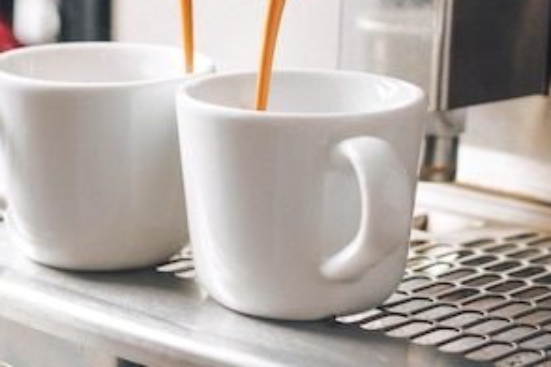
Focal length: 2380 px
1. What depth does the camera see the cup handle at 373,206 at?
59.7cm.
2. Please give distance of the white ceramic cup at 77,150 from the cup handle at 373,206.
9.0cm.
